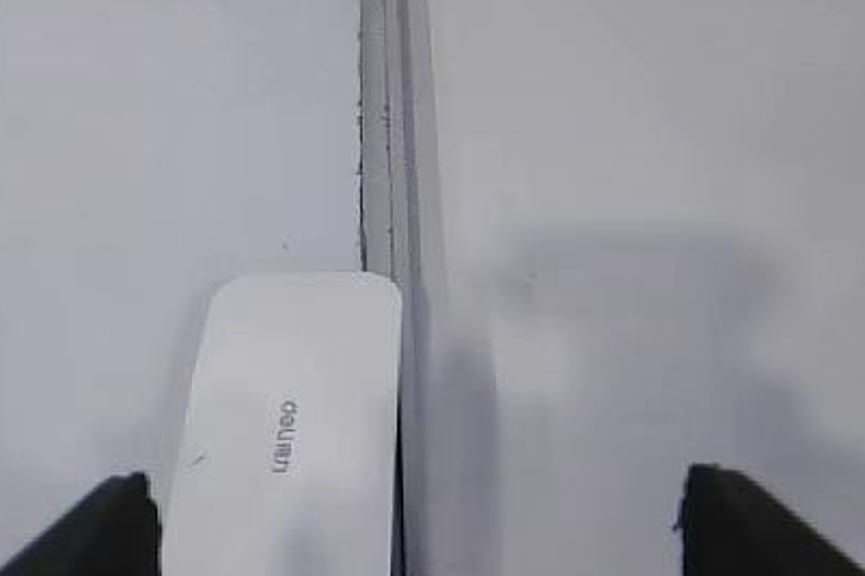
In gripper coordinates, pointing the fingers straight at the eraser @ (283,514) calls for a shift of 33 mm to the left and 90 mm down.
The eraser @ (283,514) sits 279 mm from the camera.
